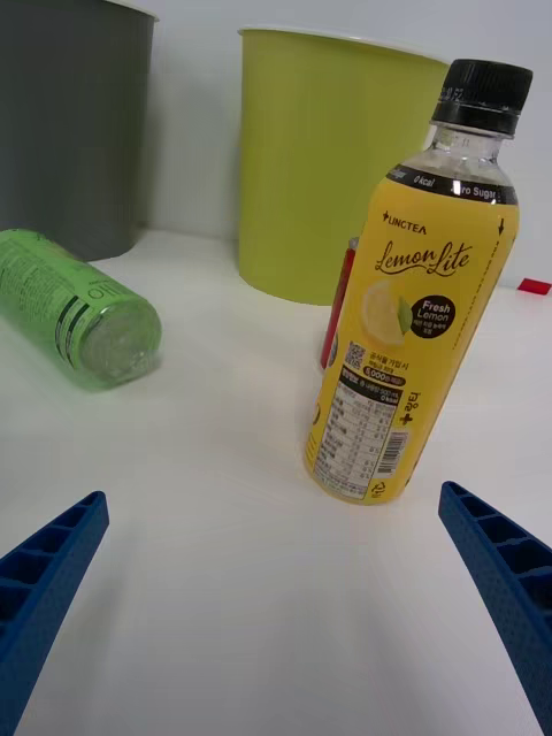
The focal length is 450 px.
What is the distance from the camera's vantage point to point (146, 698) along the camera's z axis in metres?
0.158

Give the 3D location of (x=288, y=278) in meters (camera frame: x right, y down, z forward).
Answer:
(0.014, -0.092, 0.462)

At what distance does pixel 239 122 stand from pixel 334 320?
1.104 ft

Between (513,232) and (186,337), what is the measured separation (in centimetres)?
26.3

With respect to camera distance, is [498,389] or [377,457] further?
[498,389]

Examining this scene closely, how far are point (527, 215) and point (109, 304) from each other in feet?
1.805

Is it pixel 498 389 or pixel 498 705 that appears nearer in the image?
pixel 498 705

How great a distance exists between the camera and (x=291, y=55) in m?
0.355

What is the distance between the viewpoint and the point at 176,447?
10.46 inches

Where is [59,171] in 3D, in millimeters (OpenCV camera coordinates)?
(-200, -183, 416)

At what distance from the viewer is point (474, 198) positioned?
0.166 metres

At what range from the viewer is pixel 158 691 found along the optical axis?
160 mm

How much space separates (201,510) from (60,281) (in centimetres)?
17.4

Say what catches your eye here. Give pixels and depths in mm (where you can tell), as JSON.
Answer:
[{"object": "gray bin", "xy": [70, 127], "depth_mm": 400}, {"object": "light green bin", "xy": [329, 162], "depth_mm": 393}, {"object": "green-label plastic bottle", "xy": [77, 306], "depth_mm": 272}, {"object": "red can", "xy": [340, 301]}, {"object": "yellow-label plastic bottle", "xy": [412, 311], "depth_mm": 185}]

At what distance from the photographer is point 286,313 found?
17.59 inches

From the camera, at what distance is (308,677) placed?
17.2 cm

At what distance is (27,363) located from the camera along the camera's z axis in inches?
12.24

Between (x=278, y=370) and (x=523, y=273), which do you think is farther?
(x=523, y=273)
